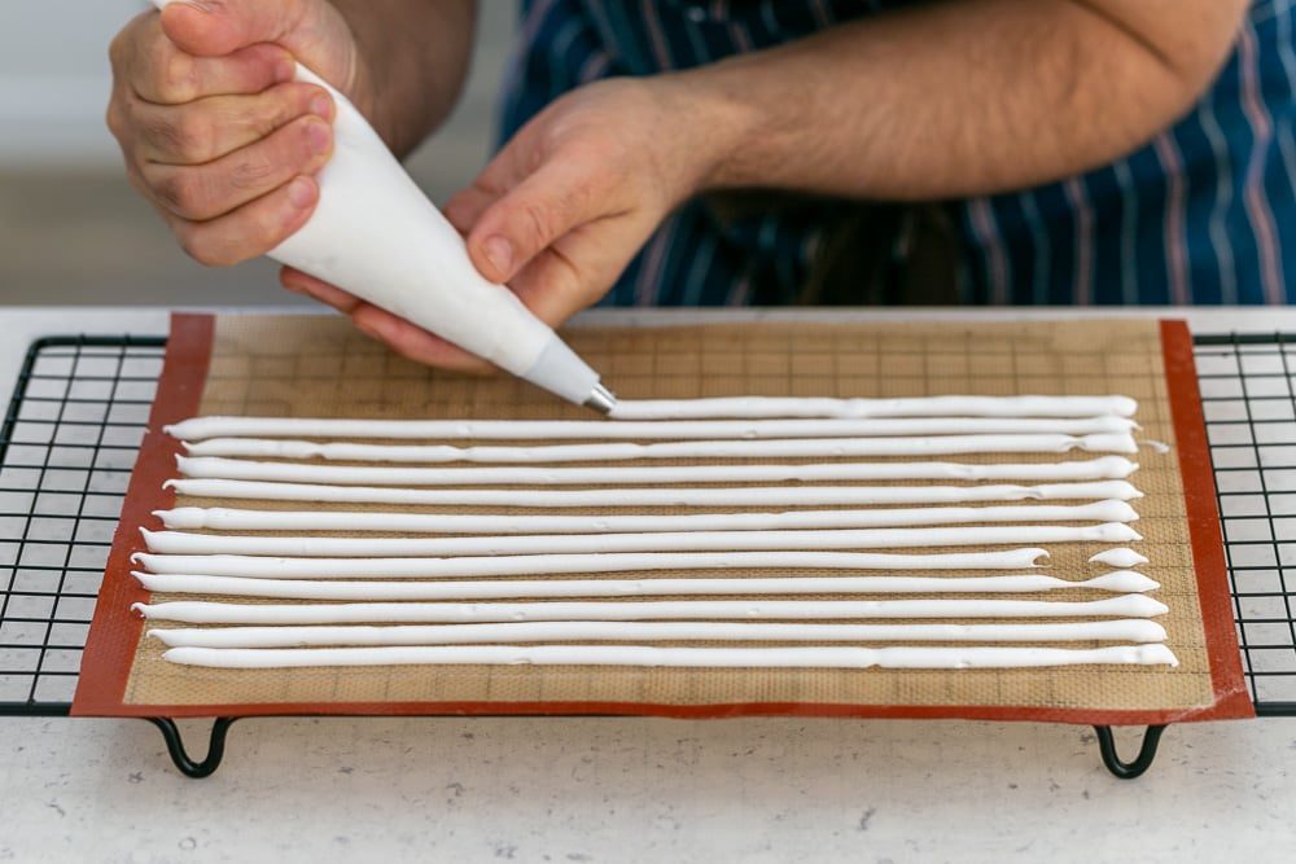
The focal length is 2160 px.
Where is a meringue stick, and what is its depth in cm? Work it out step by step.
Location: (644, 610)
Edge pixels: (139, 610), (1165, 610)
Size in the image = 1165 - 139 = 1026 px
Physical size ≈ 35.6 cm
Depth = focal length · physical size / size in the image = 2160 · 35.6 / 1026 = 74.9 cm
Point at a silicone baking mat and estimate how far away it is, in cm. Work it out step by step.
Location: (709, 371)
Edge pixels: (128, 516), (1217, 516)
Size in the image = 1217 - 128 = 1089 px
Physical size ≈ 40.5 cm
Depth = focal length · physical size / size in the image = 2160 · 40.5 / 1089 = 80.3 cm
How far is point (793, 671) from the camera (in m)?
0.729
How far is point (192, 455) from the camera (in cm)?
81.1
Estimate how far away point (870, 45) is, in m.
0.938
